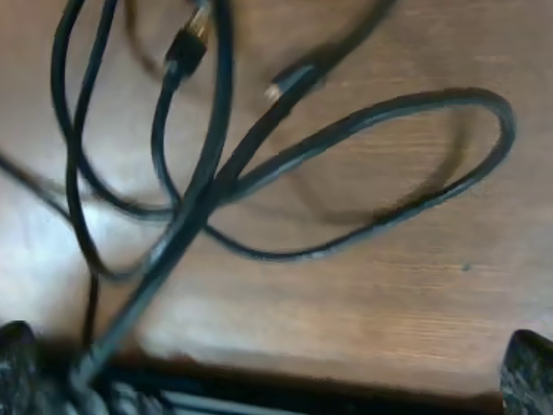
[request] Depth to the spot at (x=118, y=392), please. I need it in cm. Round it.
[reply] About 34cm.
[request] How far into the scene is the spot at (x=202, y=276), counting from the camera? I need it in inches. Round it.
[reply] I'd estimate 12in.
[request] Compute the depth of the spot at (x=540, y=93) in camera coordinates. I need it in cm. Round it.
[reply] The depth is 20cm.
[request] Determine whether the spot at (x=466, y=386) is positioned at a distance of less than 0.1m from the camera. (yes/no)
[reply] No
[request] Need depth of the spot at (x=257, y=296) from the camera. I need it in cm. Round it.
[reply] It's roughly 29cm from the lens.
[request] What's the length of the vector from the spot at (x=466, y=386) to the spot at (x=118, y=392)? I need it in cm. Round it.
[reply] The distance is about 23cm.
